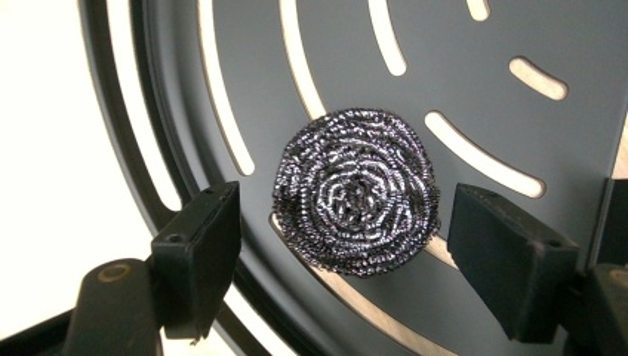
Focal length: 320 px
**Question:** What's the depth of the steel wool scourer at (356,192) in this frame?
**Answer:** It's about 10.4 cm away.

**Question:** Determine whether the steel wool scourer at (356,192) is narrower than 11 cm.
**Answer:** Yes

